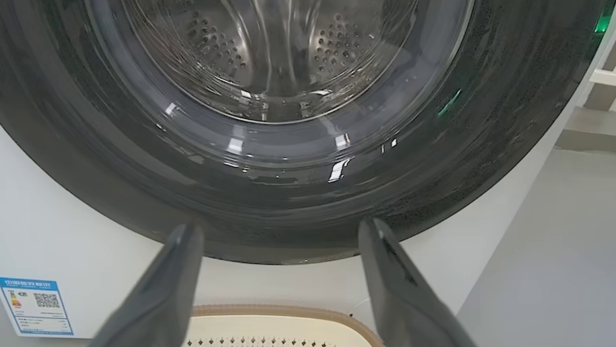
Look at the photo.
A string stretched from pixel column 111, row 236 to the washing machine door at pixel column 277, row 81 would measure 22.2 cm.
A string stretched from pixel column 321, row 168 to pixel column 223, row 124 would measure 9.9 cm.
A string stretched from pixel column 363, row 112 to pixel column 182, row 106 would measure 16.4 cm.
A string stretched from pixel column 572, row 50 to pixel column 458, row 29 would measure 7.9 cm.
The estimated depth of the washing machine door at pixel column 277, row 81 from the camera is 36.7 cm.
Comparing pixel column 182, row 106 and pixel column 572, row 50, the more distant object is pixel column 182, row 106.
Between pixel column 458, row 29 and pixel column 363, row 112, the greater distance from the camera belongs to pixel column 363, row 112.
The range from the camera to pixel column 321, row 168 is 37.4 cm.
